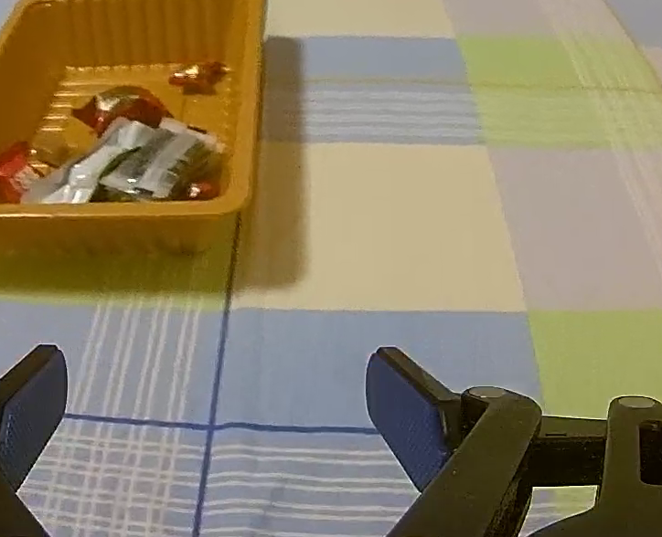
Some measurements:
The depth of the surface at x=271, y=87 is 21 in.
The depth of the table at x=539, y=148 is 19 in.
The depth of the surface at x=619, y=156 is 19 in.
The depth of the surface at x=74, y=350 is 15 in.
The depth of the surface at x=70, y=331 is 15 in.
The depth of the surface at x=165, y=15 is 21 in.
